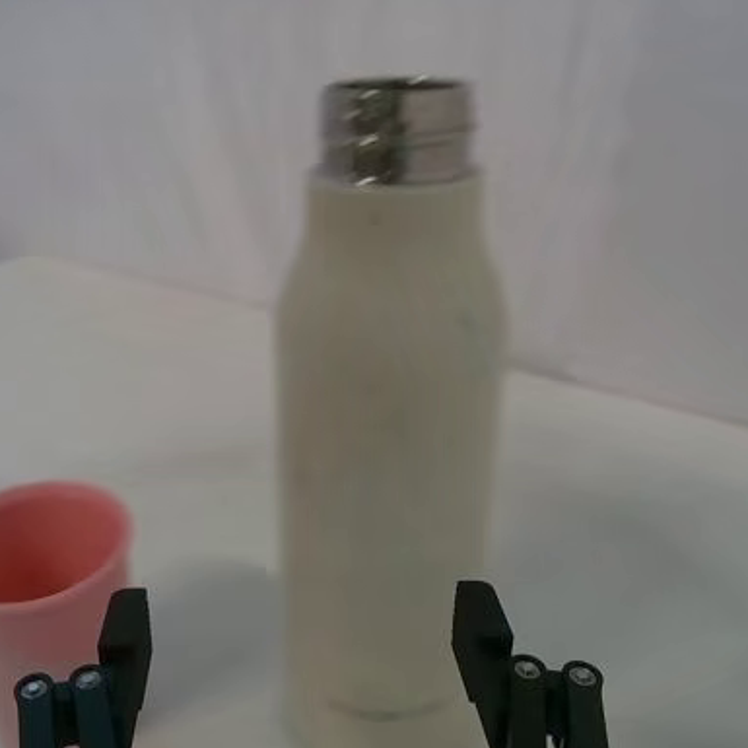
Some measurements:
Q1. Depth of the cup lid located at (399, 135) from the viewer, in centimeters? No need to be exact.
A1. Roughly 18 centimeters from the viewpoint.

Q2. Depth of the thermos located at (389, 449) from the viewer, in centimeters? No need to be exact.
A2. Roughly 21 centimeters from the viewpoint.

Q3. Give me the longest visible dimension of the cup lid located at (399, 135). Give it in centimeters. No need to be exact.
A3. That's around 4 centimeters.

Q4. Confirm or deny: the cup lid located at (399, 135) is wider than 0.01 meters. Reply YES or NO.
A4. YES

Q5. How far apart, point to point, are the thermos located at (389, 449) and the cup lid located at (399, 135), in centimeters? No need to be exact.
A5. About 8 centimeters apart.

